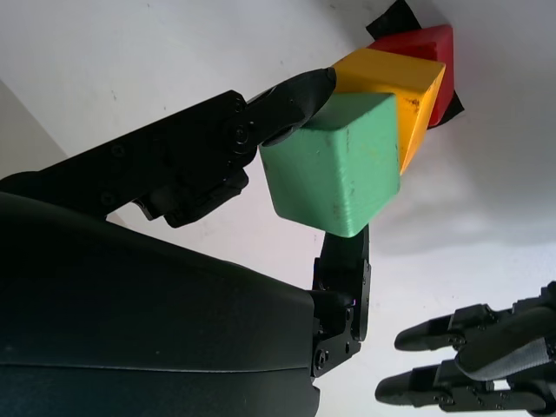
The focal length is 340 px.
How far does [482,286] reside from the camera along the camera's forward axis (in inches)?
11.92

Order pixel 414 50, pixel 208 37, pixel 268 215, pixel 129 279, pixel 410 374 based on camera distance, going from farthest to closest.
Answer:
1. pixel 268 215
2. pixel 208 37
3. pixel 410 374
4. pixel 414 50
5. pixel 129 279

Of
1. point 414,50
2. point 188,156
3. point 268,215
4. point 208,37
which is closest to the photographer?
point 188,156

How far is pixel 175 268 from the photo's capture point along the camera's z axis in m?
0.063

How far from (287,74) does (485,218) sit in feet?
0.660

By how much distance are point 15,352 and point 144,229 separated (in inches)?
23.22

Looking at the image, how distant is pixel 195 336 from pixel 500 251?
0.287 metres

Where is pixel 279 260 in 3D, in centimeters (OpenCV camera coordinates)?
(-0.8, 6.5, 43.7)

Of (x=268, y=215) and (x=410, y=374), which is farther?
(x=268, y=215)

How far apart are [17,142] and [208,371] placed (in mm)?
698

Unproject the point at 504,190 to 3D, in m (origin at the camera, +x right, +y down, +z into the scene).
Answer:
(0.162, -0.014, 0.251)

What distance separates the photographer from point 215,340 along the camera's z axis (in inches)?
2.70

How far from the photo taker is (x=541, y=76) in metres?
0.206

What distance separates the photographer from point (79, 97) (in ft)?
1.522

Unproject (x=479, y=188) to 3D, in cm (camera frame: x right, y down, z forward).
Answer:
(14.9, -1.6, 26.0)

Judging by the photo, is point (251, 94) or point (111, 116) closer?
point (251, 94)

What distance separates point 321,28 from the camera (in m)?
0.257

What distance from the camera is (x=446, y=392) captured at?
0.215 meters

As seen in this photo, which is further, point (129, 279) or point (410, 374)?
point (410, 374)

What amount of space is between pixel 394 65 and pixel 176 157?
134mm

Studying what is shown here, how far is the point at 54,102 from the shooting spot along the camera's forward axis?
0.506 meters

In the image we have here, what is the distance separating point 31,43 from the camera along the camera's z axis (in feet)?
1.488

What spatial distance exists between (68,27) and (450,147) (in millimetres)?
436
